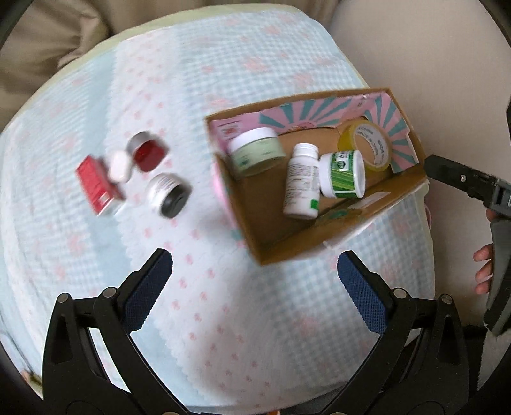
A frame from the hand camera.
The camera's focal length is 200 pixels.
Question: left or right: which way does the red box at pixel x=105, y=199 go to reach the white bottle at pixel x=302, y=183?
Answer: right

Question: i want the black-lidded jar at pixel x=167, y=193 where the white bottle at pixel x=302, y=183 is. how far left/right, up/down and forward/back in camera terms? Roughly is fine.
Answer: 0.18 metres to the right; 0.01 metres up; 0.02 metres forward

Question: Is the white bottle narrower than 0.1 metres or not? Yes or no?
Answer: yes

